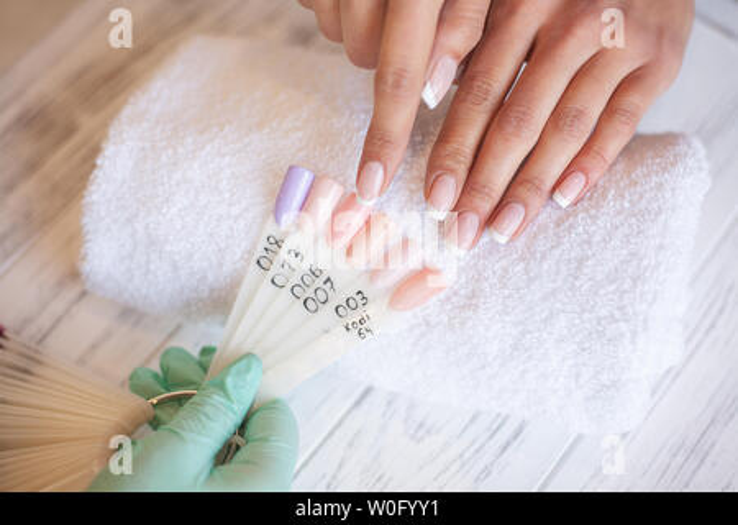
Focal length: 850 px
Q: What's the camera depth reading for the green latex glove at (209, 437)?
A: ~0.336 m
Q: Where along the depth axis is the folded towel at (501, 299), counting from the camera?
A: ~0.357 m
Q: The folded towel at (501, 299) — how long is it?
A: ~0.260 m
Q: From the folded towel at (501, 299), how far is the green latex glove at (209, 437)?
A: ~0.132 m
